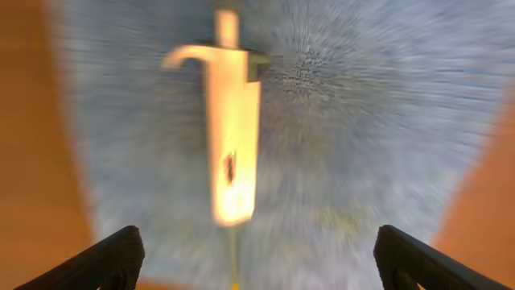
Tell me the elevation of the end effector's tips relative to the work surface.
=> 0.097 m.
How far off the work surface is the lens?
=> 0.171 m.
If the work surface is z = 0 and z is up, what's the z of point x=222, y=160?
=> 0.024 m.
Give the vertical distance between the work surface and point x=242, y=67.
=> 0.021 m.
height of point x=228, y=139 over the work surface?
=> 0.024 m.
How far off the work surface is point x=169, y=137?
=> 0.000 m.
